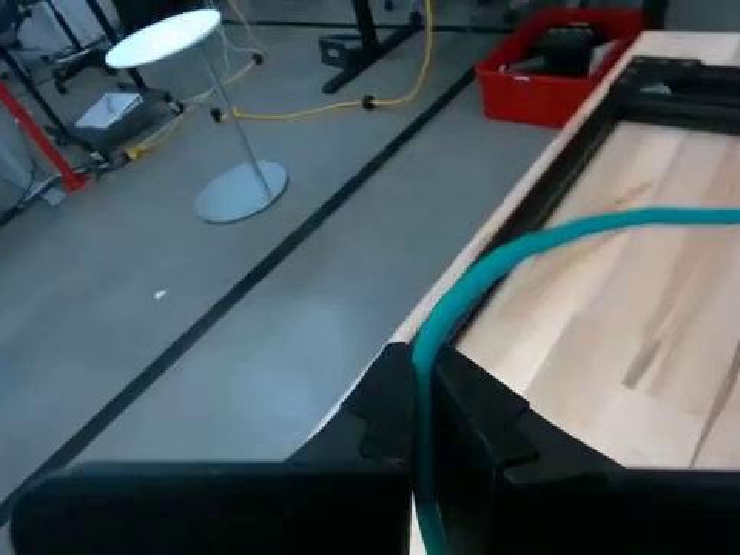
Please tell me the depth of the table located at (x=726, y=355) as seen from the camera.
Somewhere near 28.7 cm.
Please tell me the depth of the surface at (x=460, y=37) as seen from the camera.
Somewhere near 268.9 cm.
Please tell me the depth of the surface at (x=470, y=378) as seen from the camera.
Somewhere near 8.4 cm.
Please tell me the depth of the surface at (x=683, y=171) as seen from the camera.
Somewhere near 39.9 cm.
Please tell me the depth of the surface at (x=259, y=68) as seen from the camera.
Somewhere near 309.7 cm.
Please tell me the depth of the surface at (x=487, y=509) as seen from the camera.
Somewhere near 6.1 cm.
